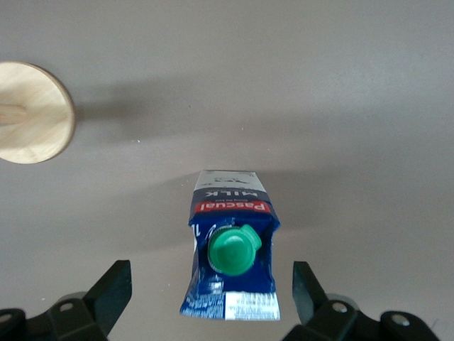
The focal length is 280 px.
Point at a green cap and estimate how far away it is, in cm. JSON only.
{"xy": [232, 245], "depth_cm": 17.3}
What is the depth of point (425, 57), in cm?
36.2
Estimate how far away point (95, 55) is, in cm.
33.7
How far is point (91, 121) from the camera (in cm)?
35.1
